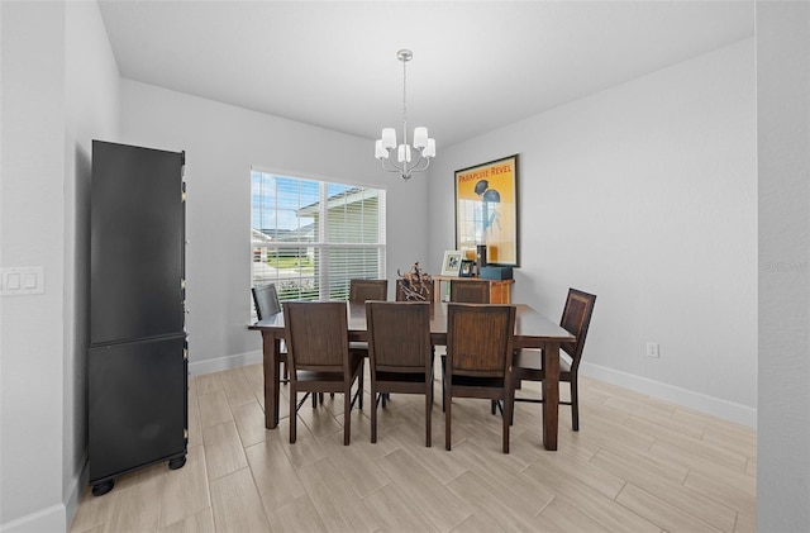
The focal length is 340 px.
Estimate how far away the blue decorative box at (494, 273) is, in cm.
392.4
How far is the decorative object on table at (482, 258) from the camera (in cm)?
418.8
